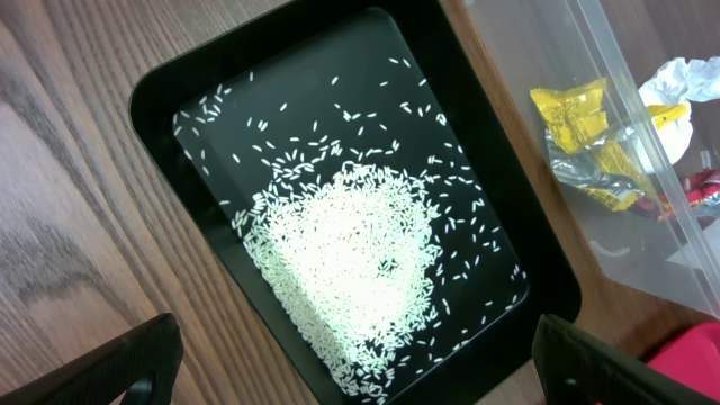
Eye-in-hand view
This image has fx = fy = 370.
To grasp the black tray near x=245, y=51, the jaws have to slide left.
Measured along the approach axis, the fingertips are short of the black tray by 0.161 m.
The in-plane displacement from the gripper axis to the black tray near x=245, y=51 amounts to 0.067 m to the left and 0.059 m up.
